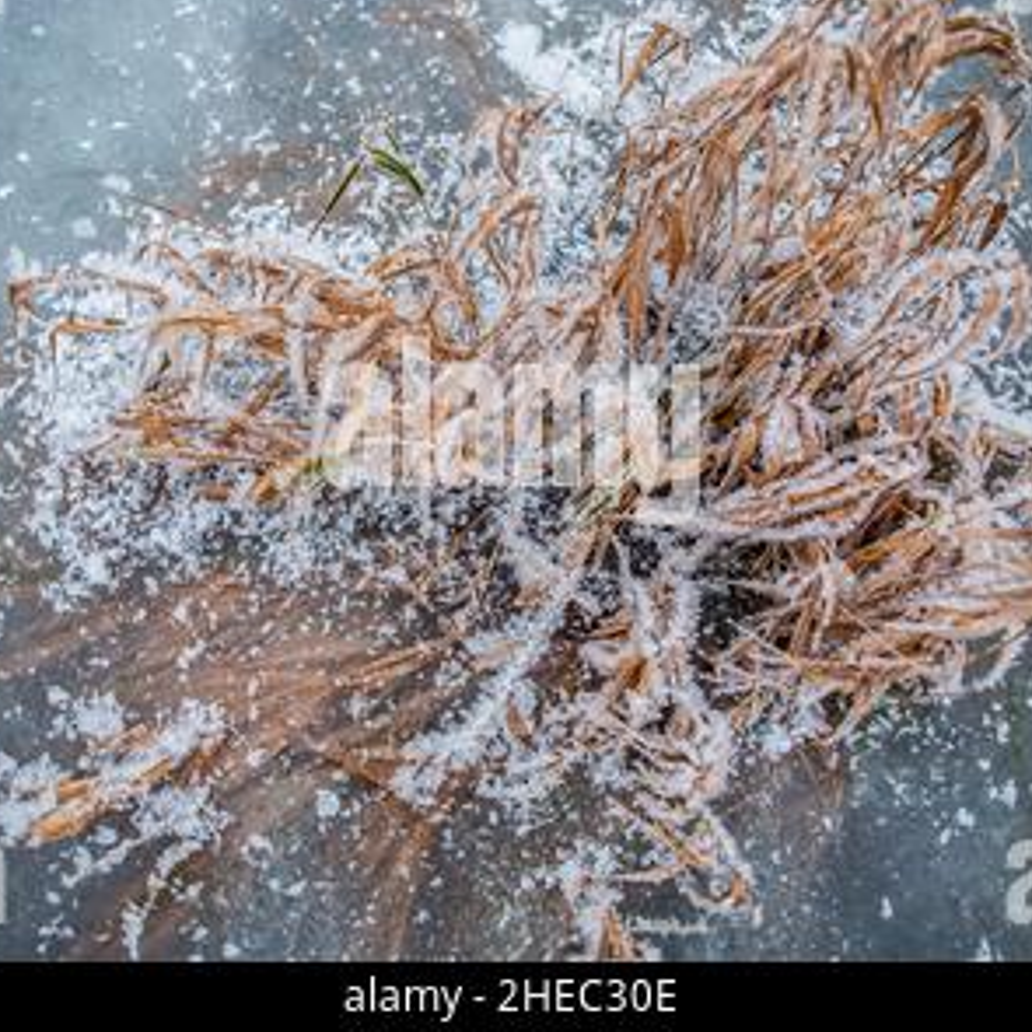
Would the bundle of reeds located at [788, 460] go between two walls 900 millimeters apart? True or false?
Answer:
true
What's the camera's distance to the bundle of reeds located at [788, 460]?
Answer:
1.027 meters
